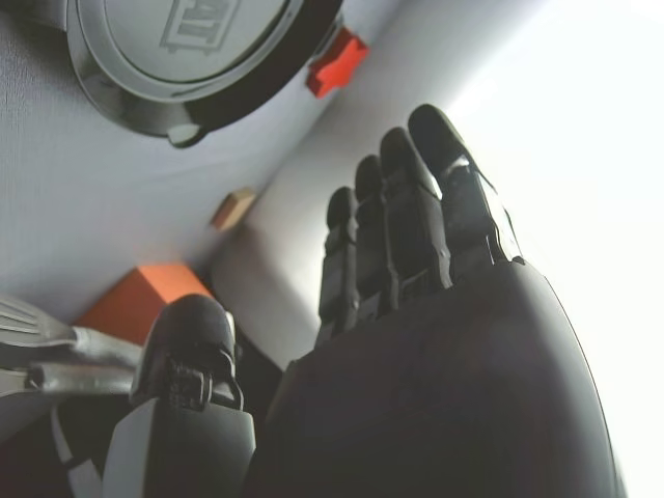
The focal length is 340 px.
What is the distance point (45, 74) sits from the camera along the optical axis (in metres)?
0.14

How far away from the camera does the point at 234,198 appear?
387mm

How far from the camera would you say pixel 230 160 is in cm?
32.3

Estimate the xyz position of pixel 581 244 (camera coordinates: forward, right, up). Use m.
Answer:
(0.377, 0.250, 0.023)

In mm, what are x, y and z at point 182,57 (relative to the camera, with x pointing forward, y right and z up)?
(184, -94, 113)

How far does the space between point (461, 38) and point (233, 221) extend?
31.7 centimetres

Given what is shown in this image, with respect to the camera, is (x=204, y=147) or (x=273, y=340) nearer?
(x=204, y=147)

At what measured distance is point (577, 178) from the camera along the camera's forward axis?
0.35m

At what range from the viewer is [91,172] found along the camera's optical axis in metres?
0.21

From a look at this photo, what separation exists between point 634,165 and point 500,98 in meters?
0.15

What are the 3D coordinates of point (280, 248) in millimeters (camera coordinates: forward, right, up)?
(490, -107, 24)

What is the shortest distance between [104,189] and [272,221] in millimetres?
252

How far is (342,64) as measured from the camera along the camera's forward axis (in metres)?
0.29

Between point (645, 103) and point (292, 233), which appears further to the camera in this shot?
point (292, 233)

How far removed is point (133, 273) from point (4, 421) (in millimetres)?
267

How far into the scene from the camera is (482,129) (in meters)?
0.36

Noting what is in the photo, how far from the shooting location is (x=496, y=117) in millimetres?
348

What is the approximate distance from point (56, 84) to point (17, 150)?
0.136 feet

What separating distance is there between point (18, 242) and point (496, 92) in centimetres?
40.6

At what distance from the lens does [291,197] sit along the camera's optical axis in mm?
453

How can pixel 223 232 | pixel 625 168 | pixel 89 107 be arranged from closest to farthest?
pixel 89 107
pixel 625 168
pixel 223 232

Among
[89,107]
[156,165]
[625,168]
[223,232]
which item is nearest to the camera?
[89,107]
